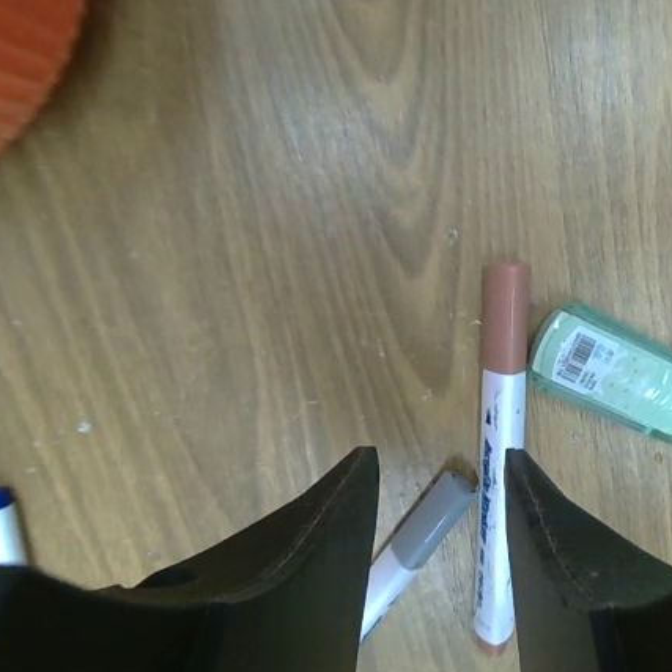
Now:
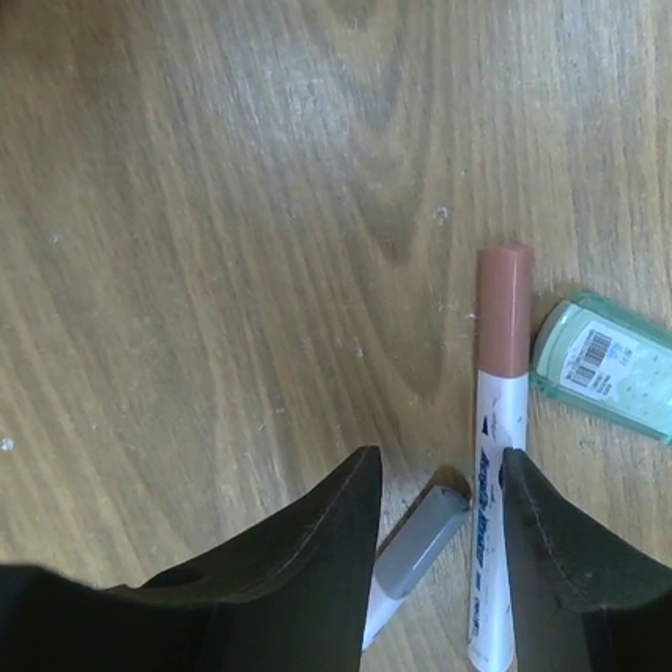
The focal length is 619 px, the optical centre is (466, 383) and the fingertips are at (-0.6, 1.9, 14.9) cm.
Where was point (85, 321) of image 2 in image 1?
[154, 324]
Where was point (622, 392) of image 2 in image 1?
[606, 388]
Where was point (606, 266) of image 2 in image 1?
[593, 280]
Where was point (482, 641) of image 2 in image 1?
[485, 611]
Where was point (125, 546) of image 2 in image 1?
[176, 519]
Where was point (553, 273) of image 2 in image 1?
[547, 286]
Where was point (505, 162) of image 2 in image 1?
[506, 192]
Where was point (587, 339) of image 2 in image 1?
[575, 341]
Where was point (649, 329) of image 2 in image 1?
[628, 334]
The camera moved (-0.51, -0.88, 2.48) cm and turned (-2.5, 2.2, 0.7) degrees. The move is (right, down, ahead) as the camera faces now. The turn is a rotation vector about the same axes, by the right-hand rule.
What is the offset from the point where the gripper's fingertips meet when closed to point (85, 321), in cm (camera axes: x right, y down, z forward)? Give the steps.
Same point in image 1: (154, 324)
Lens distortion: small
Without the rotation = (154, 324) rotated by (2.5, -2.2, -0.7) degrees = (121, 299)
Parallax in x = 121 - 85 = 36 px
Pixels from centre = 121 - 466 = -345 px
Depth = (focal length * move right - pixels from centre * move ahead) / parallax = (619 * (-0.51) - (-345) * 2.48) / 36 = (-315.69 - (-855.6)) / 36 = 539.91 / 36 = 15.0 cm
Right of the camera ≈ -9.4 cm
Down from the camera ≈ -1.5 cm
From the fingertips = (right, down, depth) - fingertips = (-9.4, -1.5, 15.0) - (-0.6, 1.9, 14.9) = (-8.8, -3.4, 0.1) cm
Between the fingers? no
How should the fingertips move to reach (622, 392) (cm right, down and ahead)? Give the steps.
Same point in image 1: (606, 388)
Lens distortion: small
Without the rotation = (606, 388) rotated by (2.5, -2.2, -0.7) degrees = (581, 359)
Parallax in x = 581 - 622 = -41 px
Pixels from centre = 581 - 466 = 115 px
Depth = (focal length * move right - pixels from centre * move ahead) / parallax = (619 * (-0.51) - 115 * 2.48) / (-41) = (-315.69 - 285.2) / (-41) = -600.89 / (-41) = 14.7 cm
Right of the camera = (x - centre x) * depth / focal length = (622 - 466) * 14.7 / 619 = 3.7 cm
Down from the camera = (y - centre y) * depth / focal length = (392 - 383) * 14.7 / 619 = 0.2 cm
From the fingertips = (right, down, depth) - fingertips = (3.7, 0.2, 14.7) - (-0.6, 1.9, 14.9) = (4.3, -1.7, -0.2) cm
Between the fingers? maybe
